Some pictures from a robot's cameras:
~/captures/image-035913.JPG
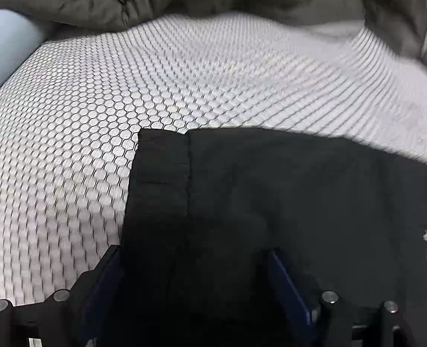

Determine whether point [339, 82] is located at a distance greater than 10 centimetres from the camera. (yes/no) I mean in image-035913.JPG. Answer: yes
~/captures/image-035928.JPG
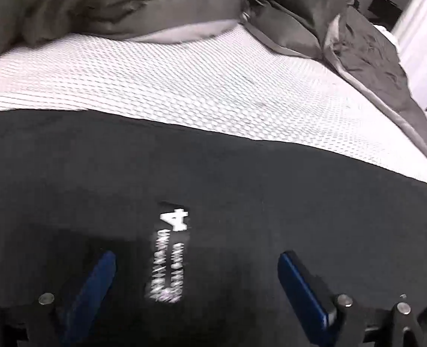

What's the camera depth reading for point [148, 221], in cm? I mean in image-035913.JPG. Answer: 12.4 centimetres
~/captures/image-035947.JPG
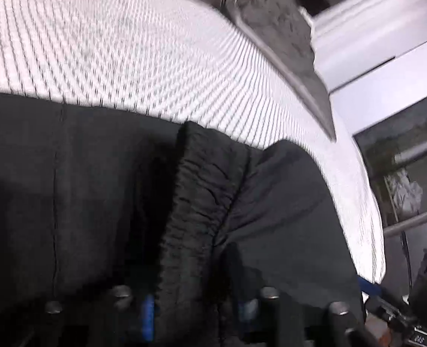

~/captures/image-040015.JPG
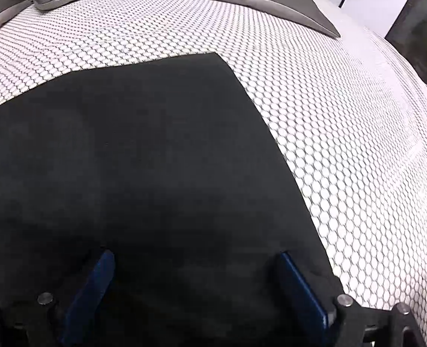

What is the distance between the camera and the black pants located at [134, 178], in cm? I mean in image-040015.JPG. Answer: 12.1 centimetres
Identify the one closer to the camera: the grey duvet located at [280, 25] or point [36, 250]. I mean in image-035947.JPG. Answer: point [36, 250]
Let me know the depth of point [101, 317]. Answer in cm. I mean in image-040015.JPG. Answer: 8.0 centimetres
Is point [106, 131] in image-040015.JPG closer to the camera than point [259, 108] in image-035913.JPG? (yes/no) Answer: yes
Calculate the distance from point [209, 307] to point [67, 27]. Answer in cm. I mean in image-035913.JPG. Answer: 45.6 centimetres
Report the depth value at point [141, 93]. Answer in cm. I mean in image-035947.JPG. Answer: 17.4 centimetres
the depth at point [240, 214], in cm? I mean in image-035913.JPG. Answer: 13.1 centimetres
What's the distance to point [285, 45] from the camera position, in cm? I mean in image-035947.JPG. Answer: 58.5 centimetres
